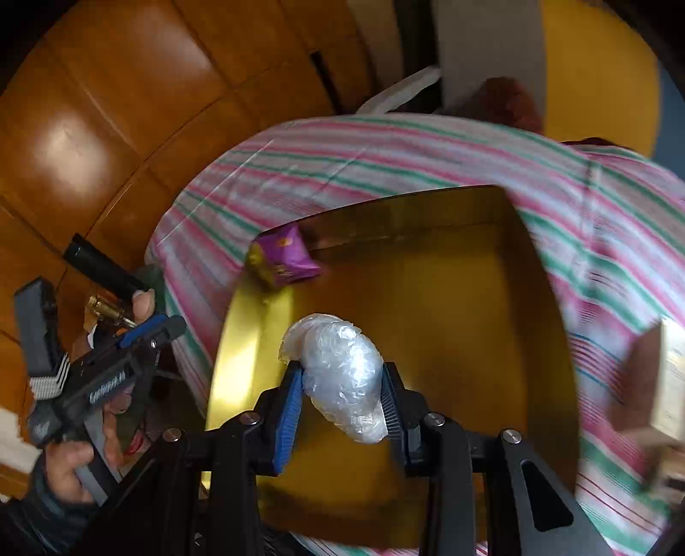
How far does the camera sit from the gold tray @ (428, 308) in metres?
Answer: About 0.226 m.
How far does the camera sit from the purple snack packet @ (287, 257) in metres?
Answer: About 0.265 m.
How far does the camera sit from point (430, 81) in metres?
Answer: About 0.606 m.
How far does the camera sit from point (362, 100) in metres?
Answer: About 1.011 m.
How far does the camera sit from point (433, 205) in metres?
Answer: About 0.237 m.
How far does the camera sit from point (213, 220) in metres?
Answer: About 0.466 m.
closest to cam between point (419, 195) and point (531, 433)?
Answer: Point (531, 433).
Point (430, 81) is how far from the purple snack packet @ (287, 257) in metres?
Answer: About 0.830 m.
